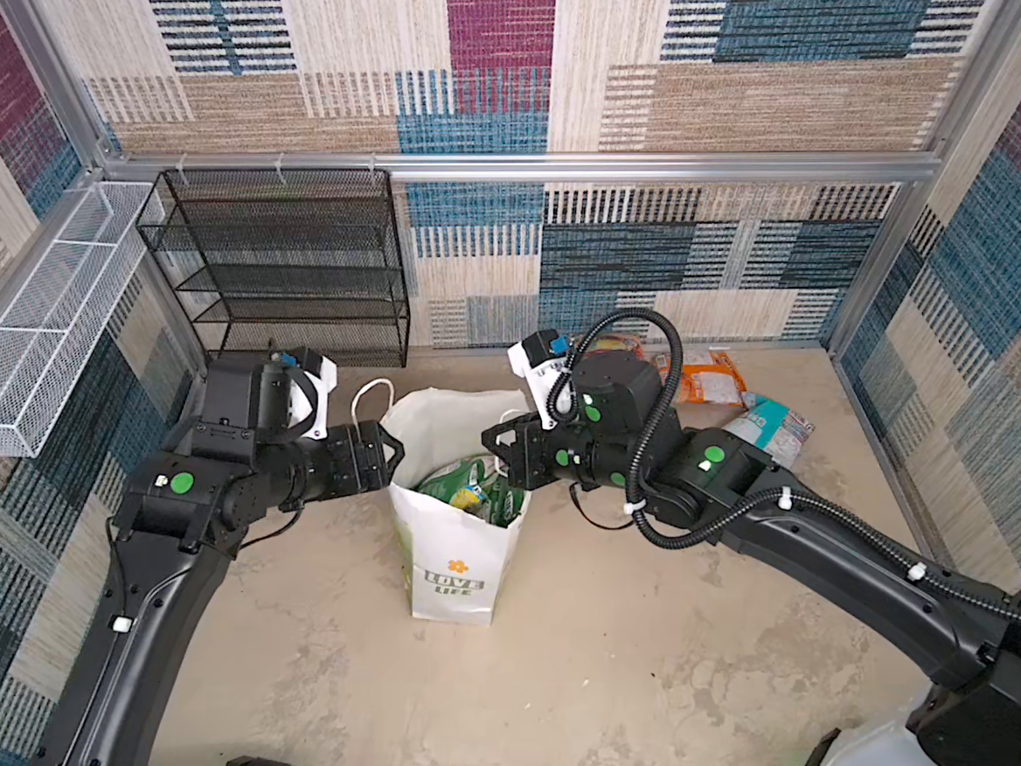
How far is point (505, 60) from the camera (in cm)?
87.6
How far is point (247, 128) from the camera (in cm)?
93.1
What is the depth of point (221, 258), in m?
1.108
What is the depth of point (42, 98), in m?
0.856
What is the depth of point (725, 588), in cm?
94.2
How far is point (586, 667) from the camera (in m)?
0.863
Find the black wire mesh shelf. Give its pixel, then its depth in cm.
(280, 267), 112.9 cm
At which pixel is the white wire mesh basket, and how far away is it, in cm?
(9, 400), 71.1 cm
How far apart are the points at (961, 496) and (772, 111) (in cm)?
61.8
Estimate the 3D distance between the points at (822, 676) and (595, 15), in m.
0.894
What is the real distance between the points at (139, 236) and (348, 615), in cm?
58.0
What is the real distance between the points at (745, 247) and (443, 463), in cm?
64.0
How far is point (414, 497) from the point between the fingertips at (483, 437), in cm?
10.3
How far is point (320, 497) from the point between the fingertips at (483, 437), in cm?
18.8
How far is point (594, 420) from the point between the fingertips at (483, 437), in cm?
19.1
